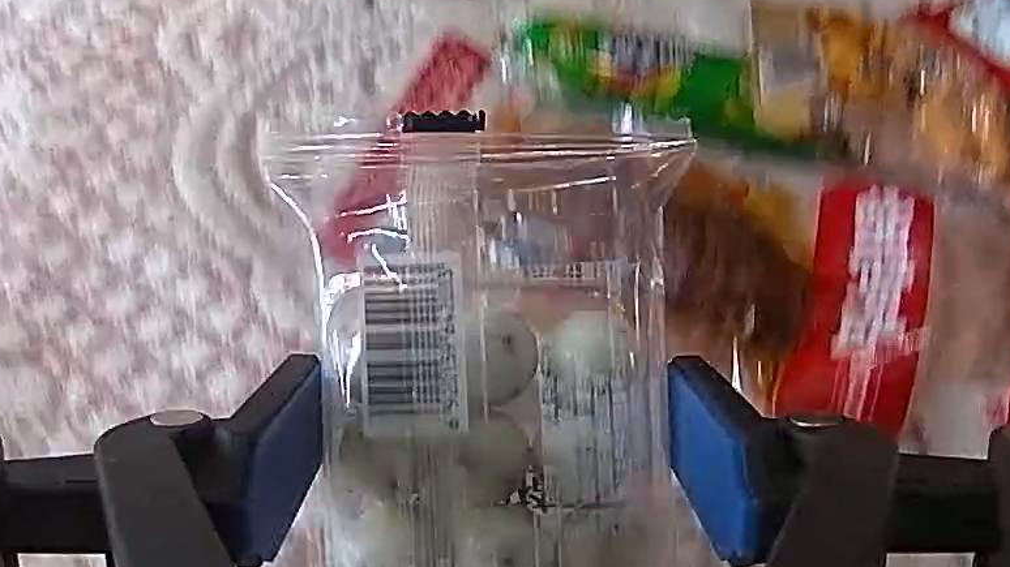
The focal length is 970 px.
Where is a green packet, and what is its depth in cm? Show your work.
Location: (657, 73)
Endpoints: (510, 45), (753, 103)
Size in the image = √((753 − 510)² + (103 − 45)²) = 250 px
Physical size ≈ 6.2 cm
Depth = focal length × physical size / size in the image = 970 × 6.2 / 250 = 24.1 cm
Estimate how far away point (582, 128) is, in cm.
22.8
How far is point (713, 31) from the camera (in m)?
0.270
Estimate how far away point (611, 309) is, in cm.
14.1
